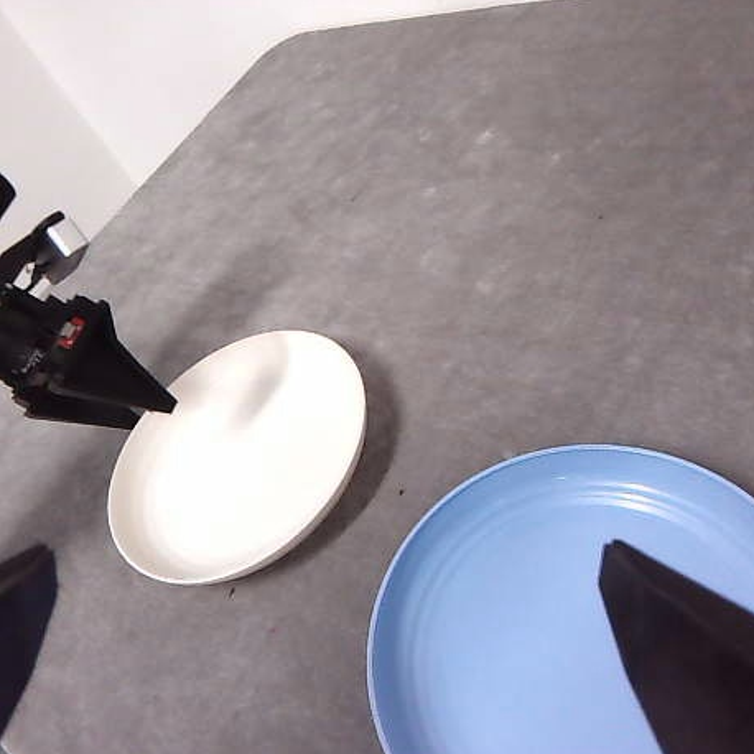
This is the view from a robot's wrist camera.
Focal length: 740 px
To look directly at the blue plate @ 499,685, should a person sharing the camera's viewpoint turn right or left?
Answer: Right
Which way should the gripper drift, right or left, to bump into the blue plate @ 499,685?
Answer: Right
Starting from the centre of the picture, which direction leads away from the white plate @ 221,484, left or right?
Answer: Right
